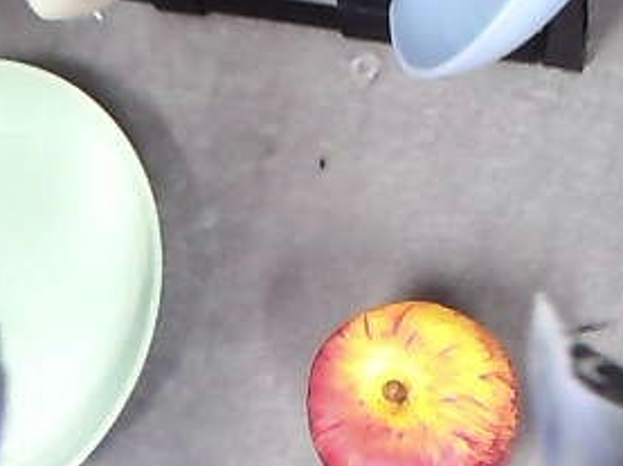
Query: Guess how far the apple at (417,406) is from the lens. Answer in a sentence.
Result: The range from the camera to the apple at (417,406) is 13.2 inches.
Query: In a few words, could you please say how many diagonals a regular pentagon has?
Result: It has five diagonals.
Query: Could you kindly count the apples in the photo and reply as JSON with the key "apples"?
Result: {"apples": 1}
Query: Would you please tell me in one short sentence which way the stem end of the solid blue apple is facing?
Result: The apple is actually red and yellow, and its stem end faces up toward the camera.
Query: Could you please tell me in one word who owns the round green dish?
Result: Unknown
